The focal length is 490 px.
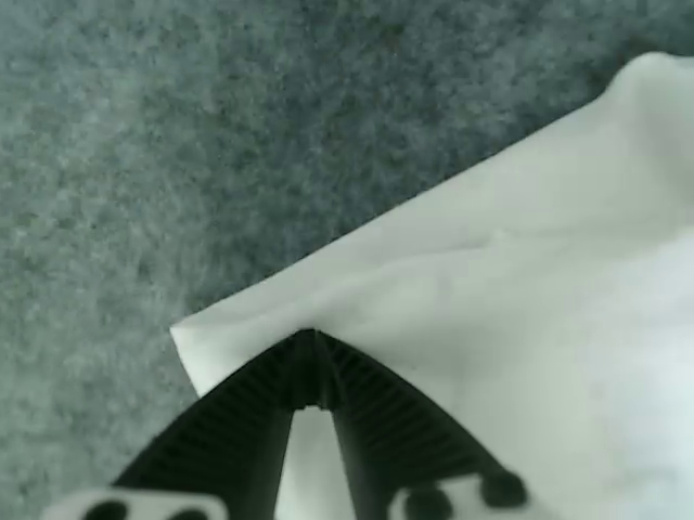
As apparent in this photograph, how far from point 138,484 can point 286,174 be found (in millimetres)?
75

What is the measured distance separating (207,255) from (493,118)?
7.9 centimetres

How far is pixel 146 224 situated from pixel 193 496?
0.073 metres

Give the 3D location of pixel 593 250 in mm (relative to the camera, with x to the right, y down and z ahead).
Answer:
(58, -2, 114)

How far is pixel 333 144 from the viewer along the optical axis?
12.0 cm

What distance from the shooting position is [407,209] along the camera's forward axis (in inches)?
4.73

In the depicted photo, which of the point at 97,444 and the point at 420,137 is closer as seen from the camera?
the point at 420,137

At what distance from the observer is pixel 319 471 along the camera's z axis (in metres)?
0.129

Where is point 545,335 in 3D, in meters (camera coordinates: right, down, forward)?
(0.049, 0.018, 0.121)

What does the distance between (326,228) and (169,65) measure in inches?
2.14

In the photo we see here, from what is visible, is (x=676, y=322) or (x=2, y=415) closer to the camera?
(x=676, y=322)

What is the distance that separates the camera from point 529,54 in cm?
11.4

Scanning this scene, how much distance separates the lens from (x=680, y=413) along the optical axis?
0.121m

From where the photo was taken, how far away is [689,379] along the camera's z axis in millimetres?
120

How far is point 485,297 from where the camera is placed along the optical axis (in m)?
0.119

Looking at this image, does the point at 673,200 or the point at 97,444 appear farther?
the point at 97,444

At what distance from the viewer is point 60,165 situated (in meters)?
0.125

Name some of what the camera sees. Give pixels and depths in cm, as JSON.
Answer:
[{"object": "white shirt", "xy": [510, 313], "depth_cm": 12.0}]
